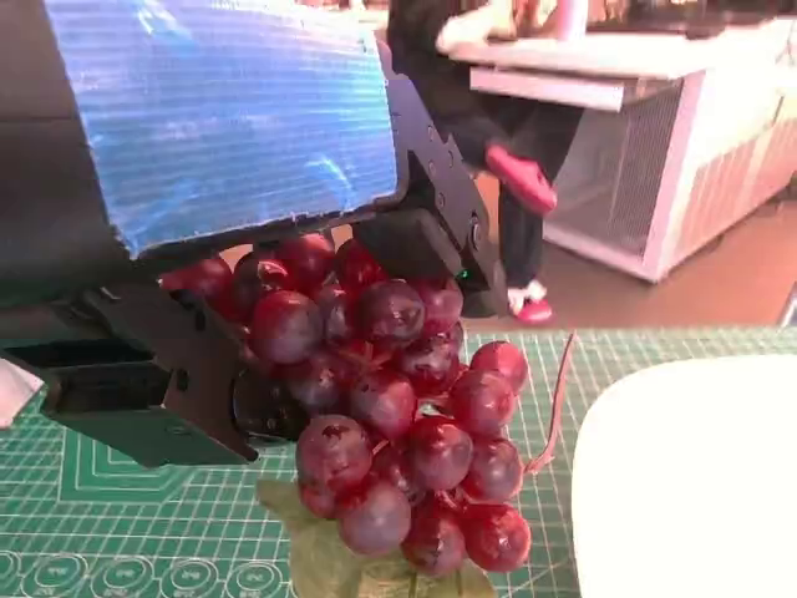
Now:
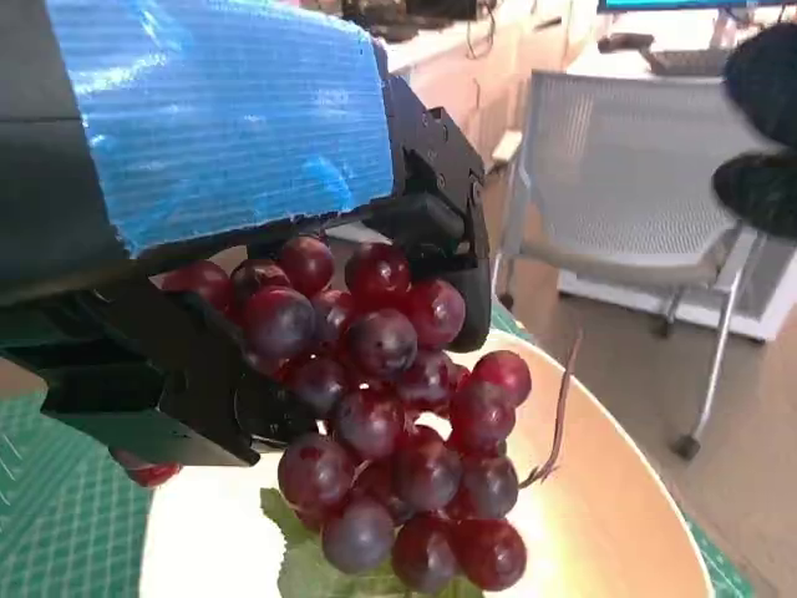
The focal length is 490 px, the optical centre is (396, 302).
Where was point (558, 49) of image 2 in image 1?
out of view
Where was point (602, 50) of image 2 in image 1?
out of view
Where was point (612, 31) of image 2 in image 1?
out of view
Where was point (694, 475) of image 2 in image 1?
out of view
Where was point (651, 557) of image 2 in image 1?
out of view
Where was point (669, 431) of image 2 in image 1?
out of view
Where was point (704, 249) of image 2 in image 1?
out of view
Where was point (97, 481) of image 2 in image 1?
hidden
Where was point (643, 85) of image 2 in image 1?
out of view
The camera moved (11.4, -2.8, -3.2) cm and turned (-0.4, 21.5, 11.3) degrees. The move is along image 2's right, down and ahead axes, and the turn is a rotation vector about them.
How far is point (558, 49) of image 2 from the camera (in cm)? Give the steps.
In image 1: out of view, so can't triangulate
Depth by eye ≈ 267.6 cm
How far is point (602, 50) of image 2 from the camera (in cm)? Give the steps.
In image 1: out of view, so can't triangulate
Depth by eye ≈ 113.3 cm
